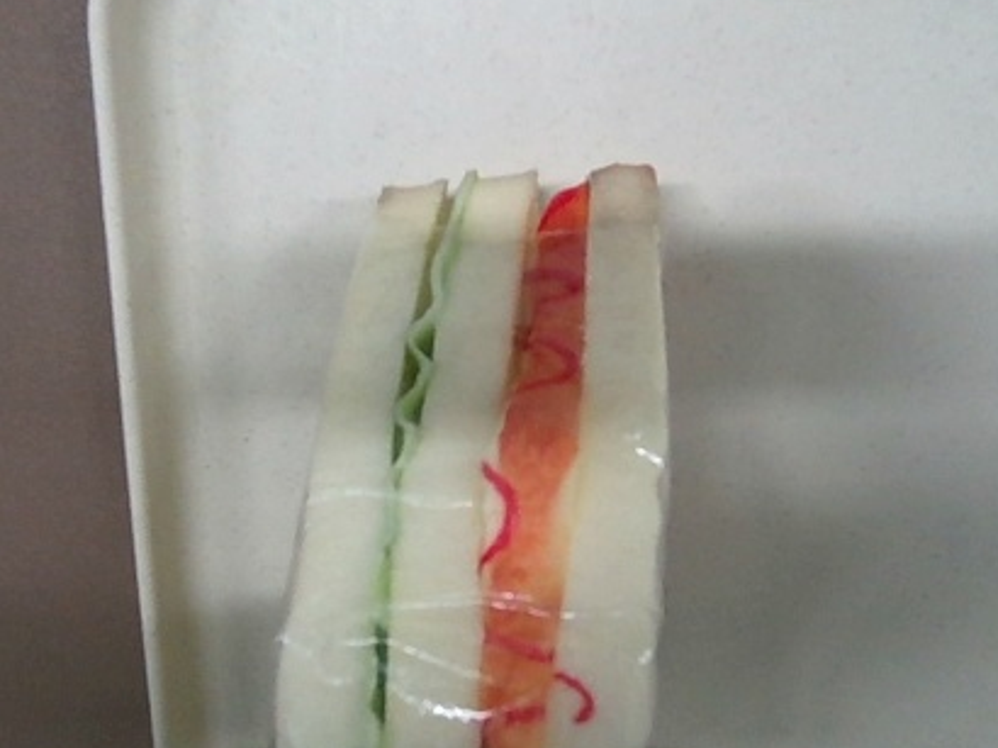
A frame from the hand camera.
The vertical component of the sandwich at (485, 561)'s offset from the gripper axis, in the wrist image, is 1.6 inches up.
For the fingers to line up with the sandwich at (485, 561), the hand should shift 0.2 inches to the right.
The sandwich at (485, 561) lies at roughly 4.4 inches from the camera.
